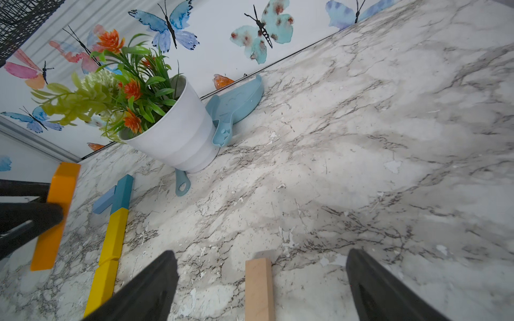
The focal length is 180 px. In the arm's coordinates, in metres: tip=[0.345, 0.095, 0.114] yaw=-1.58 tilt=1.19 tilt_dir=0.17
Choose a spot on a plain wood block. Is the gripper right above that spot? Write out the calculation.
Plain wood block: pixel (259, 303)
Going straight down, the gripper lands at: (305, 287)
Offset right in the picture ≈ -0.042 m
Offset up in the picture ≈ -0.011 m
Picture right, in the arm's axes = (cos(yaw), sin(yaw)) = (cos(-1.58), sin(-1.58)) = (-0.009, -1.000)
Picture up, in the arm's axes = (-sin(yaw), cos(yaw)) = (1.000, -0.009)
Move = offset right × picture right + offset up × picture up = -0.042 × (-0.009, -1.000) + (-0.011) × (1.000, -0.009) = (-0.011, 0.042) m
Goal = tip + move = (0.345, 0.095) + (-0.011, 0.042) = (0.334, 0.137) m
Distance to move = √((-0.011)² + 0.042²) = 0.043 m
Lined up (within 0.02 m)? 0.043 ≥ 0.02, so no
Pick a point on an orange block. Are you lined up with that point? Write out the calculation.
Orange block: pixel (65, 178)
Going straight down, the gripper lands at: (305, 287)
Offset right in the picture ≈ -0.147 m
Offset up in the picture ≈ 0.057 m
Picture right, in the arm's axes = (cos(yaw), sin(yaw)) = (cos(-1.58), sin(-1.58)) = (-0.009, -1.000)
Picture up, in the arm's axes = (-sin(yaw), cos(yaw)) = (1.000, -0.009)
Move = offset right × picture right + offset up × picture up = -0.147 × (-0.009, -1.000) + 0.057 × (1.000, -0.009) = (0.058, 0.146) m
Goal = tip + move = (0.345, 0.095) + (0.058, 0.146) = (0.403, 0.241) m
Distance to move = √(0.058² + 0.146²) = 0.157 m
Lined up (within 0.02 m)? 0.157 ≥ 0.02, so no
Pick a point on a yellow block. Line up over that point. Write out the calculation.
Yellow block: pixel (113, 243)
Going straight down, the gripper lands at: (305, 287)
Offset right in the picture ≈ -0.310 m
Offset up in the picture ≈ 0.066 m
Picture right, in the arm's axes = (cos(yaw), sin(yaw)) = (cos(-1.58), sin(-1.58)) = (-0.009, -1.000)
Picture up, in the arm's axes = (-sin(yaw), cos(yaw)) = (1.000, -0.009)
Move = offset right × picture right + offset up × picture up = -0.310 × (-0.009, -1.000) + 0.066 × (1.000, -0.009) = (0.069, 0.309) m
Goal = tip + move = (0.345, 0.095) + (0.069, 0.309) = (0.414, 0.404) m
Distance to move = √(0.069² + 0.309²) = 0.317 m
Lined up already (within 0.02 m)? 0.317 ≥ 0.02, so no
